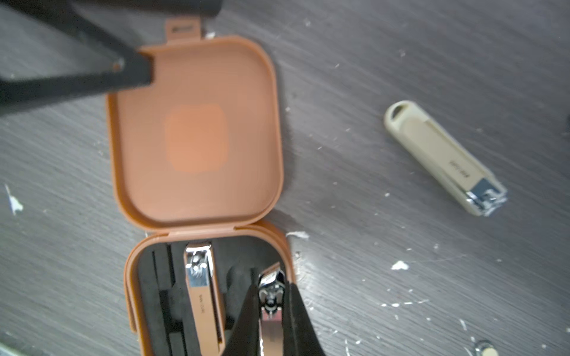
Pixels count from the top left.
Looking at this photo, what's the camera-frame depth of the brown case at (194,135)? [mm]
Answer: 128
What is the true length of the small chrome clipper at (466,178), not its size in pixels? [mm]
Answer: 84
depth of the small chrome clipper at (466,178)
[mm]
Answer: 118
